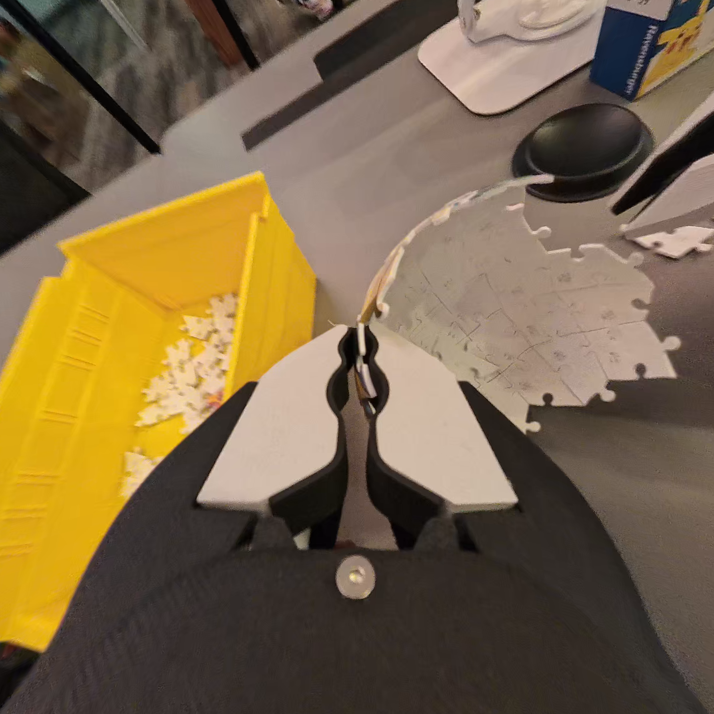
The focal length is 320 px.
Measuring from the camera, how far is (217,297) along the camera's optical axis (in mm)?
331

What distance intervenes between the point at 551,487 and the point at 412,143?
0.347 metres

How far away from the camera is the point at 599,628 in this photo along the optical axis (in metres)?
0.047

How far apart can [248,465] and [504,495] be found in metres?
0.054

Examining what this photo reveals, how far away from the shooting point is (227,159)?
43.1 centimetres

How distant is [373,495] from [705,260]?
0.254 metres

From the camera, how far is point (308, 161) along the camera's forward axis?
1.203 ft

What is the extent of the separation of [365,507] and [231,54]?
2826 millimetres

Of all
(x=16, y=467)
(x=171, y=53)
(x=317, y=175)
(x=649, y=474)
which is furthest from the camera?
(x=171, y=53)

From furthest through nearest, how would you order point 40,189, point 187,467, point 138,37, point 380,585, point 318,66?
point 138,37, point 40,189, point 318,66, point 187,467, point 380,585

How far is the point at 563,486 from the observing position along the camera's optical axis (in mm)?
66

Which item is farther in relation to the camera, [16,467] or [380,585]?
[16,467]

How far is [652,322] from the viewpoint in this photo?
0.631 feet

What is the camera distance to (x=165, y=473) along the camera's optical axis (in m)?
0.069

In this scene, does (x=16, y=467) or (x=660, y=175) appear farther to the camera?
(x=16, y=467)

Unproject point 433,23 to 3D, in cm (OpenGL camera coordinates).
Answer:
(8.9, 39.2, -37.4)

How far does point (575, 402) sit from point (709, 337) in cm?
9.2

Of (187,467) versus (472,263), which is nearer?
(187,467)

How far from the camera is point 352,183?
0.328 meters

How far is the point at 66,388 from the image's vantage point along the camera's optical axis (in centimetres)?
26.7

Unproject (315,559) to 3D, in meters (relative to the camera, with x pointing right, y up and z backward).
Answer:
(-0.007, -0.032, -0.051)

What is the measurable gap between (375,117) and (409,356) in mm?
362

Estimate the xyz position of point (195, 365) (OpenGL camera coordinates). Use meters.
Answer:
(-0.155, -0.008, -0.308)
